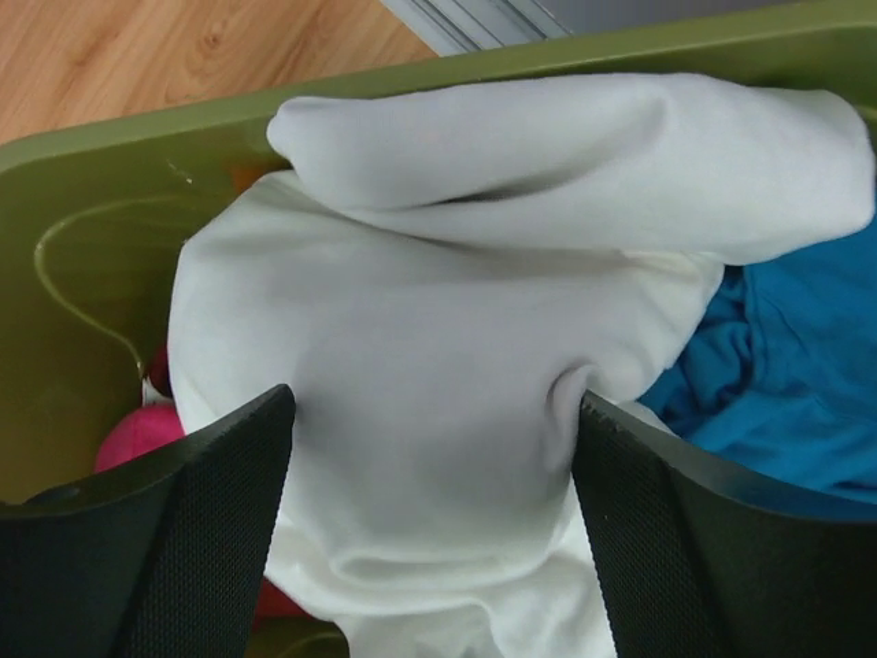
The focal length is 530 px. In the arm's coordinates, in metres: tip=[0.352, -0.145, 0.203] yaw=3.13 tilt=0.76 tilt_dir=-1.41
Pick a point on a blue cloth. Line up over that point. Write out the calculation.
Blue cloth: at (772, 387)
Going straight down, the gripper lands at: (428, 399)
Offset right in the picture ≈ 0.111 m
Offset up in the picture ≈ -0.004 m
Picture right, in the arm's axes = (cos(yaw), sin(yaw)) = (cos(3.13), sin(3.13)) = (-1.000, 0.012)
Picture up, in the arm's axes = (-sin(yaw), cos(yaw)) = (-0.012, -1.000)
Move = offset right × picture right + offset up × picture up = 0.111 × (-1.000, 0.012) + (-0.004) × (-0.012, -1.000) = (-0.111, 0.005) m
Target = tip + move = (0.352, -0.145) + (-0.111, 0.005) = (0.241, -0.140) m
Distance to move = √((-0.111)² + 0.005²) = 0.111 m
Lined up already (within 0.02 m)? 0.111 ≥ 0.02, so no
